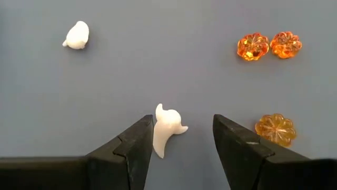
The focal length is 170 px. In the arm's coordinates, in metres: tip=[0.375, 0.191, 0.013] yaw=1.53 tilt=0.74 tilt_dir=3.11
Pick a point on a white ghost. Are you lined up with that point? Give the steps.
White ghost: pixel (166, 129)
Going straight down, the gripper lands at: (181, 127)
Error right in the picture ≈ -0.011 m
Error up in the picture ≈ -0.001 m
Picture right, in the arm's axes = (cos(yaw), sin(yaw)) = (cos(1.53), sin(1.53)) = (0.041, 0.999)
Picture up, in the arm's axes = (-sin(yaw), cos(yaw)) = (-0.999, 0.041)
Move = error right · picture right + error up · picture up = -0.011 · (0.041, 0.999) + (-0.001) · (-0.999, 0.041) = (0.001, -0.011) m
New position = tip + move = (0.375, 0.191) + (0.001, -0.011) = (0.376, 0.180) m
Length of the move = √(0.001² + (-0.011)²) = 0.011 m
Lined up (within 0.02 m)? 0.011 < 0.02, so yes
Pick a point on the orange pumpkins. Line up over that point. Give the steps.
Orange pumpkins: pixel (254, 46)
Going straight down, the gripper lands at: (181, 127)
Error right in the picture ≈ 0.059 m
Error up in the picture ≈ 0.063 m
Picture right, in the arm's axes = (cos(yaw), sin(yaw)) = (cos(1.53), sin(1.53)) = (0.041, 0.999)
Picture up, in the arm's axes = (-sin(yaw), cos(yaw)) = (-0.999, 0.041)
Move = error right · picture right + error up · picture up = 0.059 · (0.041, 0.999) + 0.063 · (-0.999, 0.041) = (-0.061, 0.062) m
New position = tip + move = (0.375, 0.191) + (-0.061, 0.062) = (0.314, 0.253) m
Length of the move = √((-0.061)² + 0.062²) = 0.087 m
Lined up before the move (within 0.02 m)? 0.087 ≥ 0.02, so no
